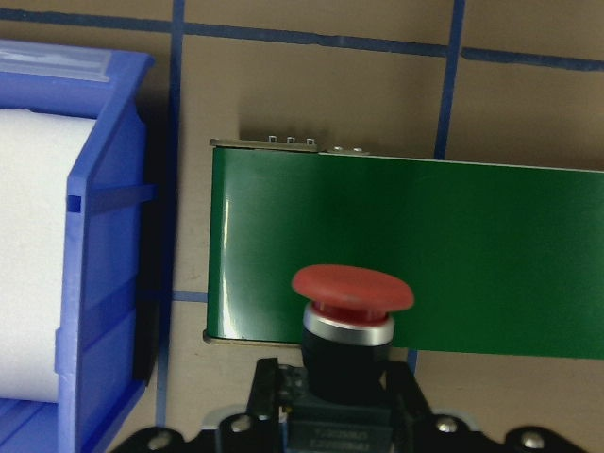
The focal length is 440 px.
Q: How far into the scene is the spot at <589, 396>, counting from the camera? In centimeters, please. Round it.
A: 42 cm.
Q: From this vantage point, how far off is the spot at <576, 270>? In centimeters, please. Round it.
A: 32 cm.
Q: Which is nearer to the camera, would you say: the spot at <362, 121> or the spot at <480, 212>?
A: The spot at <480, 212>.
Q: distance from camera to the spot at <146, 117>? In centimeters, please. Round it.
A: 38 cm.
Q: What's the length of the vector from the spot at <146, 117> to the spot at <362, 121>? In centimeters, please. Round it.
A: 19 cm.
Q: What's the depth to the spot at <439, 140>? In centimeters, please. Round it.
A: 38 cm.
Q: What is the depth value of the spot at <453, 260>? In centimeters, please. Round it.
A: 32 cm.
